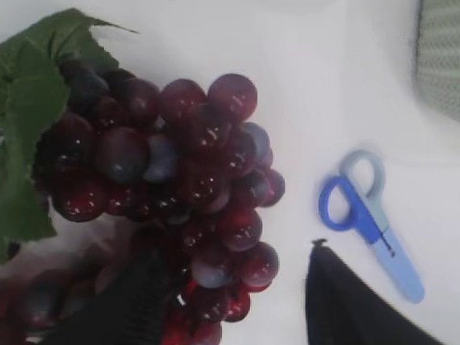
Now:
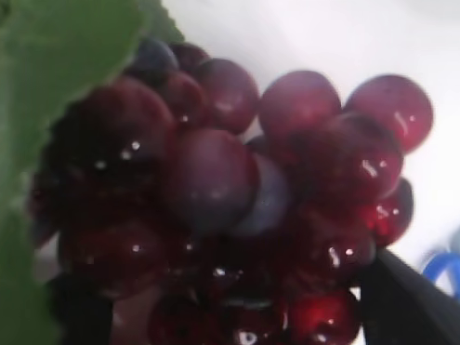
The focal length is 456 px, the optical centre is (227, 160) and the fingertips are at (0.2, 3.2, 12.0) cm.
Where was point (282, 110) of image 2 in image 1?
[168, 105]
